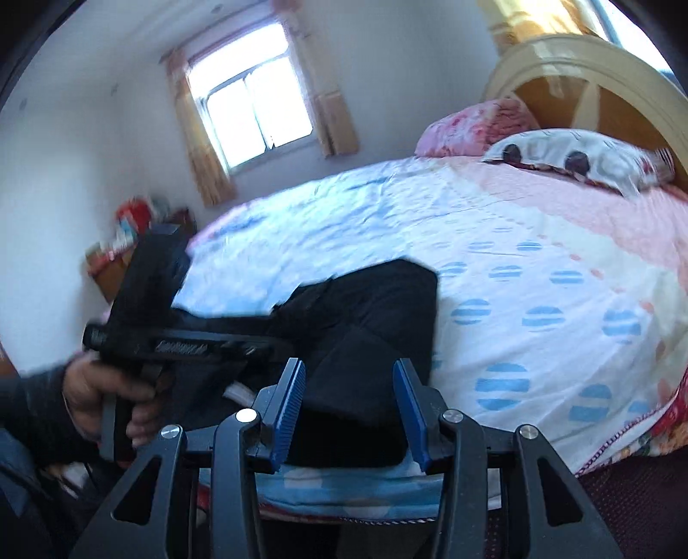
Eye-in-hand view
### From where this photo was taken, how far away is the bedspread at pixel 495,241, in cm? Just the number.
26.0

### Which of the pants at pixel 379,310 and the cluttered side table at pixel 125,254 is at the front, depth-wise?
pants

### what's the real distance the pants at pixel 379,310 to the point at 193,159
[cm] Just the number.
272.2

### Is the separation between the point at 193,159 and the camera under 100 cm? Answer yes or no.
no

